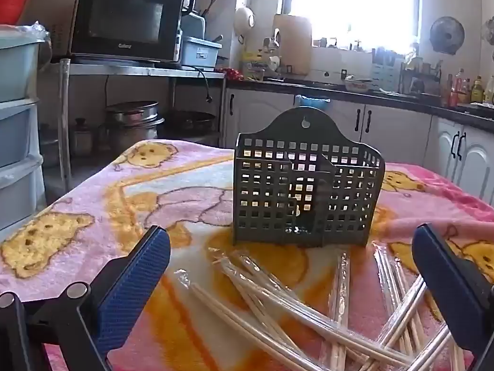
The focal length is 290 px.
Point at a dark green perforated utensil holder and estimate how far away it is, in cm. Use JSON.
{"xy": [307, 188], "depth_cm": 34.9}
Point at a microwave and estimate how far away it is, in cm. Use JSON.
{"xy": [124, 19], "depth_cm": 74.1}
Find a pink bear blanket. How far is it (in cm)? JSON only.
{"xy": [48, 261], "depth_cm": 22.1}
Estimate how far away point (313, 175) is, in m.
0.331
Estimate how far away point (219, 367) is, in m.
0.164
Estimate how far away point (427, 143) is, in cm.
160.3
